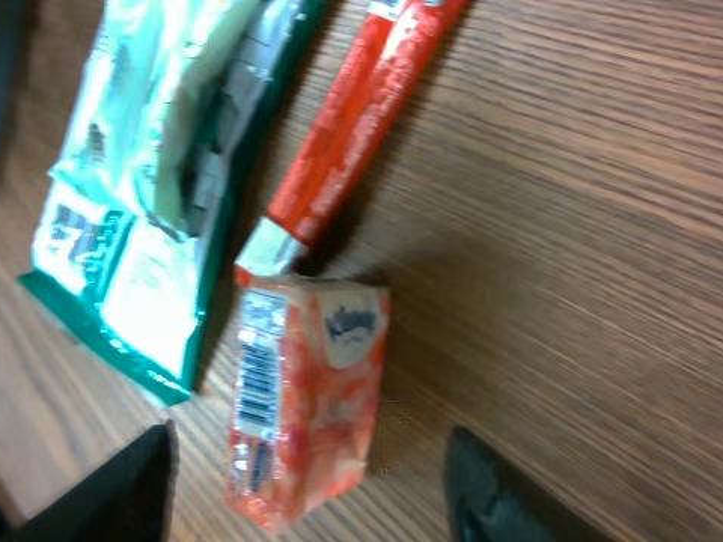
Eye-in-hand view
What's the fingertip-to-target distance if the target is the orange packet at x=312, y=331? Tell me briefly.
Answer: approx 4.6 cm
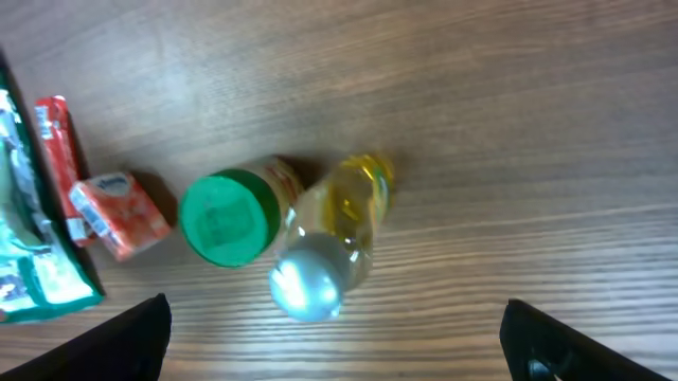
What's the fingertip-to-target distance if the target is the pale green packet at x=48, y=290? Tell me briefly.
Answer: approx 44.8 cm
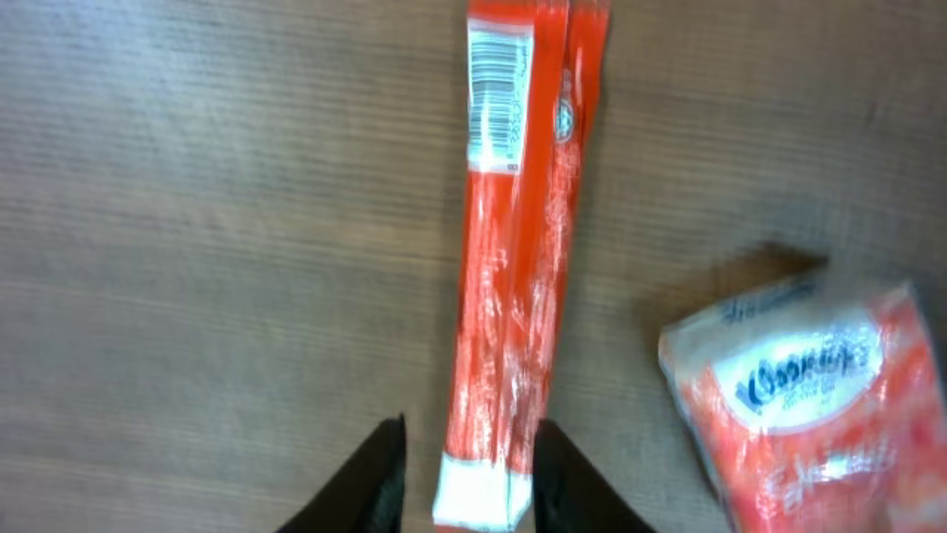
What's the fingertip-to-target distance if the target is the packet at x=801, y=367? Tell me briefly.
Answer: approx 8.4 cm
